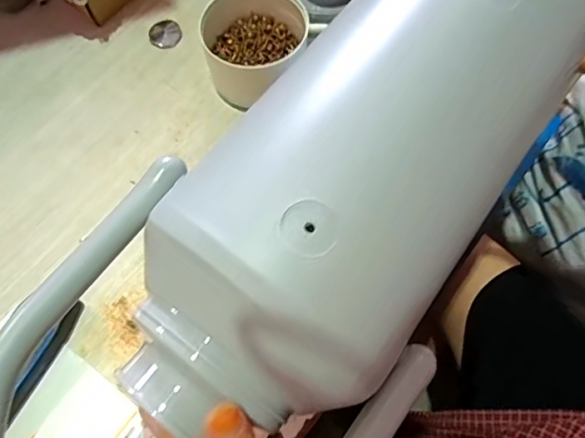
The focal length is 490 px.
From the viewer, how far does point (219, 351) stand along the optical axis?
219 mm

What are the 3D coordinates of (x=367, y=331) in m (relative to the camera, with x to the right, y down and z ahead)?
(0.034, 0.051, 0.225)

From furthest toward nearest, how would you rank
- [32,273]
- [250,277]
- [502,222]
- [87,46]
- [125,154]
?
[502,222]
[87,46]
[125,154]
[32,273]
[250,277]

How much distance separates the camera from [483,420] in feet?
1.91

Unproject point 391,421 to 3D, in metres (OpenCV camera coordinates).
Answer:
(0.051, 0.106, 0.260)

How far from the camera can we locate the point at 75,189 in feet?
1.67

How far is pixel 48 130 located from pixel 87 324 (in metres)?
0.23

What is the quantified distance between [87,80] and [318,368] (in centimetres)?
48.1

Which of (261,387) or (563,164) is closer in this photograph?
(261,387)

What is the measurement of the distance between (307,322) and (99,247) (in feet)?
0.46

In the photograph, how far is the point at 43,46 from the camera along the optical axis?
0.58 meters

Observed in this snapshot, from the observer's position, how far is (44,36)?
23.05 inches

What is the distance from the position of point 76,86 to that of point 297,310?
0.47 metres

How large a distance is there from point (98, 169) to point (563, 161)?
0.55 m

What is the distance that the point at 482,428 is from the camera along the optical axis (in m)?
0.57

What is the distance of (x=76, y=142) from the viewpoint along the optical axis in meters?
0.53

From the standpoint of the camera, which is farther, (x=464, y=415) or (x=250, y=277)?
(x=464, y=415)

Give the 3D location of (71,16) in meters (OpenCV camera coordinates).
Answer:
(-0.274, -0.252, 0.588)

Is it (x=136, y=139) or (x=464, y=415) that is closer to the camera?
(x=136, y=139)

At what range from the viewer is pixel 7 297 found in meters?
0.46

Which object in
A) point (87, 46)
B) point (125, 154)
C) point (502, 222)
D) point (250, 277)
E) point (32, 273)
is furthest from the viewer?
point (502, 222)

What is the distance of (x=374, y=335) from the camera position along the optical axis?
0.23 meters

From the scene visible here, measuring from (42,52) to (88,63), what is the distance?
0.213 ft
